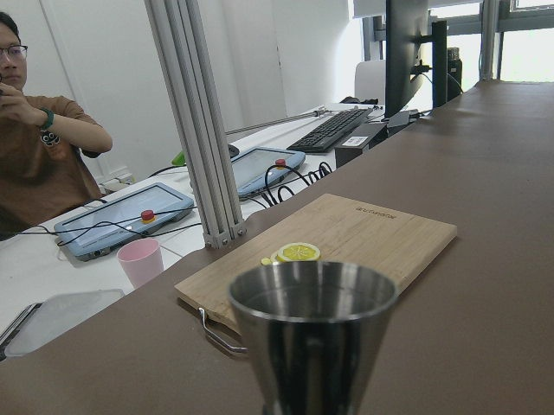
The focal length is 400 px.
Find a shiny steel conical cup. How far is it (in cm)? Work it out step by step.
Pixel: (305, 376)
Opposite edges: (242, 338), (381, 338)
Span in the image = 381 - 242 = 139 px
Physical span ~ 3.8 cm
Distance = focal length * physical span / span in the image = 400 * 3.8 / 139 = 10.9 cm
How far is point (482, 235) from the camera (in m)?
0.570
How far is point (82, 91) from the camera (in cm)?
222.8
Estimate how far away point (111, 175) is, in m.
2.447
